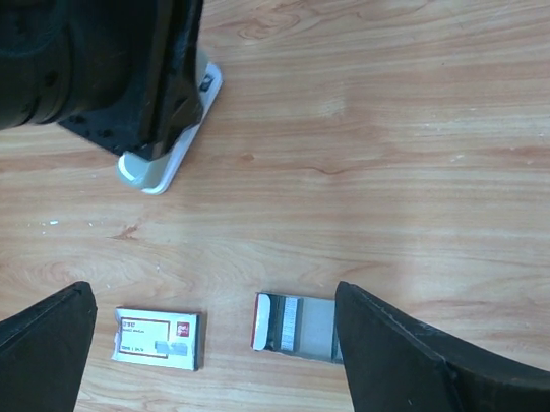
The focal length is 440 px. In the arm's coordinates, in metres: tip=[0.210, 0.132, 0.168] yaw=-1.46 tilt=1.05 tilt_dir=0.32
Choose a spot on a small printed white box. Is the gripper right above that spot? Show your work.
Small printed white box: at (157, 335)
Spot straight below the gripper: (288, 297)
Offset right in the image: about -0.095 m
Offset up in the image: about -0.027 m
Image right, in the arm's axes = (cos(yaw), sin(yaw)) = (cos(-1.46), sin(-1.46)) = (0.111, -0.994)
Image up, in the arm's axes = (-sin(yaw), cos(yaw)) = (0.994, 0.111)
Move = offset right * image right + offset up * image up = -0.095 * (0.111, -0.994) + (-0.027) * (0.994, 0.111) = (-0.037, 0.091) m
New position = tip + move = (0.210, 0.132) + (-0.037, 0.091) = (0.173, 0.223) m
Distance to move = sqrt((-0.037)^2 + 0.091^2) = 0.098 m
Lined up (within 0.02 m)? 0.098 >= 0.02, so no
